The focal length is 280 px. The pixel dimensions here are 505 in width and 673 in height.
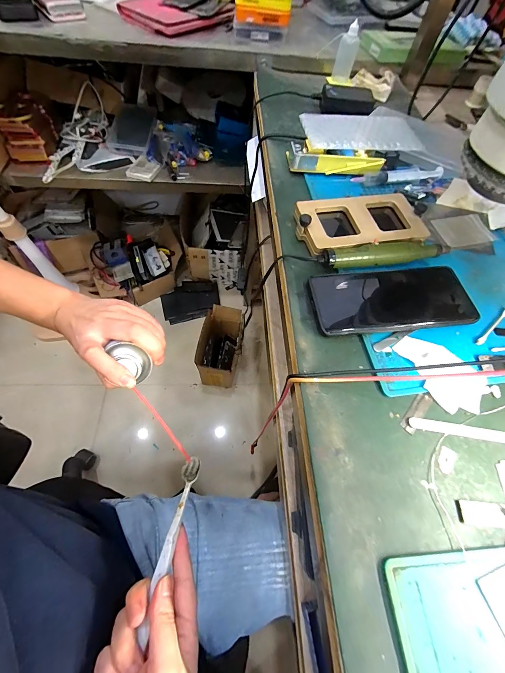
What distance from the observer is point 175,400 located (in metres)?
1.002

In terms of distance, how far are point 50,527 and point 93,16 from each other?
2.909ft

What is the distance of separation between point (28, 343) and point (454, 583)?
1.306 meters

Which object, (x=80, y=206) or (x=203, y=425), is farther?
(x=80, y=206)

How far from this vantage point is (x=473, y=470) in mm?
238

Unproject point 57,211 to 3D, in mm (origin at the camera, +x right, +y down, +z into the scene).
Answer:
(-759, -485, 1094)

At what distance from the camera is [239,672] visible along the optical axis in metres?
0.447

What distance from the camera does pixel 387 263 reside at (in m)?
0.326

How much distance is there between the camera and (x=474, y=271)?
1.118 feet

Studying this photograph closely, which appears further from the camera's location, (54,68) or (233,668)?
(54,68)

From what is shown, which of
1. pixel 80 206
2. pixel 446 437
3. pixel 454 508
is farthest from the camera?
pixel 80 206

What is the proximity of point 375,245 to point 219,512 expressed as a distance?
43.1 centimetres

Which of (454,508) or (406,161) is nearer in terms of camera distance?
(454,508)

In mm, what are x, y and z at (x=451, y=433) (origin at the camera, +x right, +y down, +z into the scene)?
(177, 87, 250)

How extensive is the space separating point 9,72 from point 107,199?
66.6 cm

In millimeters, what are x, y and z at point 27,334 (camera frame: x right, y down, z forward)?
(-846, -9, 1058)

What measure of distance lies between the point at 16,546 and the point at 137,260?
3.324ft

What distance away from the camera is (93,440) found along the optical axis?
0.891 metres

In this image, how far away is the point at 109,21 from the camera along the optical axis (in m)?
0.562

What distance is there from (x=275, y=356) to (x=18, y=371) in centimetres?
104.0

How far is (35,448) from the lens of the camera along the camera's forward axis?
84.2 cm

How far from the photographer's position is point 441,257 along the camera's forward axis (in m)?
0.339

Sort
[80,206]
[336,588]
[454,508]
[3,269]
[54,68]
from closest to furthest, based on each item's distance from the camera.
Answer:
1. [336,588]
2. [454,508]
3. [3,269]
4. [54,68]
5. [80,206]
